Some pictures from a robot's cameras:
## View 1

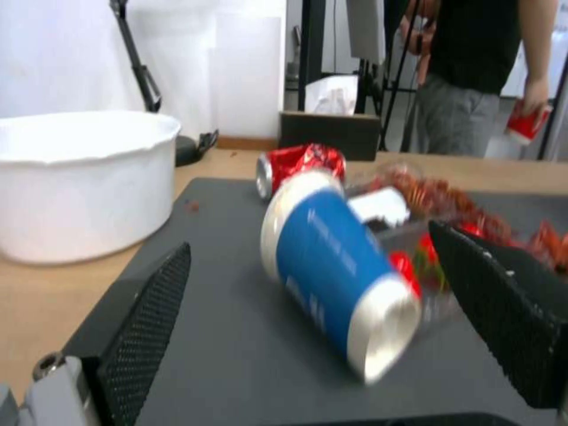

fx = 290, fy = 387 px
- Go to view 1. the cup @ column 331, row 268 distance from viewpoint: 7.8in
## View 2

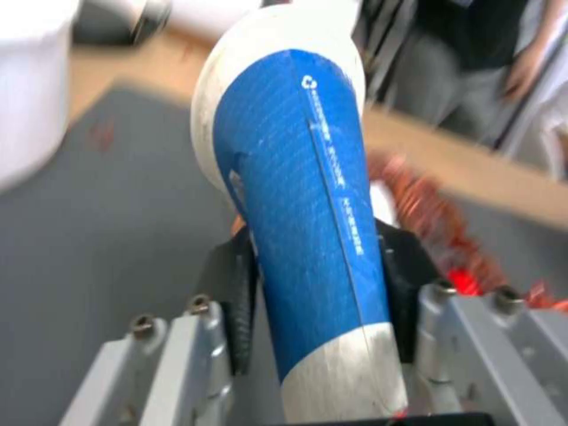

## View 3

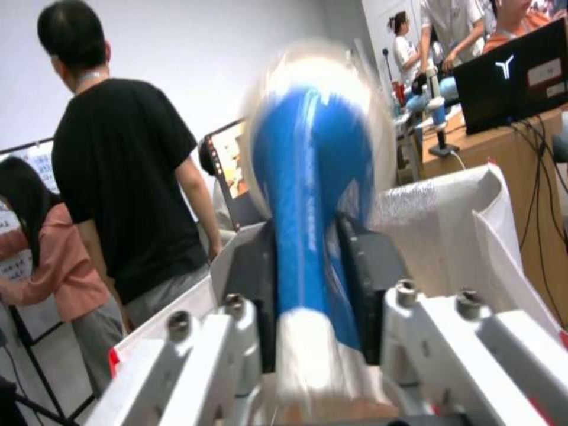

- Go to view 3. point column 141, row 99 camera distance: 39.2in
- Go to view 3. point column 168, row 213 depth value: 40.3in
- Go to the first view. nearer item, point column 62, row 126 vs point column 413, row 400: point column 413, row 400
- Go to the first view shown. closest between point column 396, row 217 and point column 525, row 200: point column 396, row 217
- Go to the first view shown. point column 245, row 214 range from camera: 16.3in
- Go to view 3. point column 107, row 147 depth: 37.2in
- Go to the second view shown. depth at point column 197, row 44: 21.7in
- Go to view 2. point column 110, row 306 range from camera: 7.2in
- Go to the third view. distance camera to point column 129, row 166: 37.9in
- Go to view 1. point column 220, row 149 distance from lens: 28.0in
